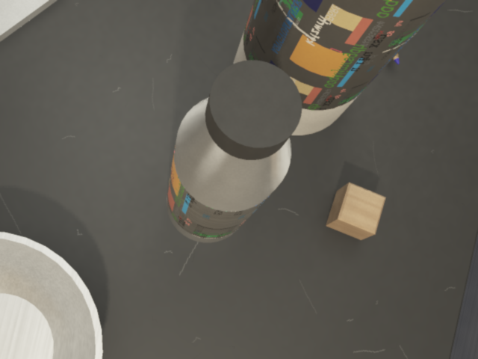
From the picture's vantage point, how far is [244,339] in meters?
0.291

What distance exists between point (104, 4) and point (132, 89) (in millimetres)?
58

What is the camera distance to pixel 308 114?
0.971 ft

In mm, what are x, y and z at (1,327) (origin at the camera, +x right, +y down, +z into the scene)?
(-119, 74, 269)

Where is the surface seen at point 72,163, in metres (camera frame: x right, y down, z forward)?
(-0.093, -0.009, 0.301)

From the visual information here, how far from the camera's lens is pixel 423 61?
0.357 meters

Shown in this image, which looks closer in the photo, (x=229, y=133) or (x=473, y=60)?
(x=229, y=133)

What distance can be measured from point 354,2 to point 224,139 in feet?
0.247

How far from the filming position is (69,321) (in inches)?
10.48

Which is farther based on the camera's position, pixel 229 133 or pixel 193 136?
pixel 193 136

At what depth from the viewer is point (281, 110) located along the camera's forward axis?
6.76 inches

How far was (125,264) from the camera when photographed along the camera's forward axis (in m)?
0.291

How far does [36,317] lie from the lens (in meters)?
0.273

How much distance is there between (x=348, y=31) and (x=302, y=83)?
5.2cm

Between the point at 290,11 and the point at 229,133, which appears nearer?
the point at 229,133

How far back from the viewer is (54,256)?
251 mm

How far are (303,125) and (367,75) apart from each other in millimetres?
63
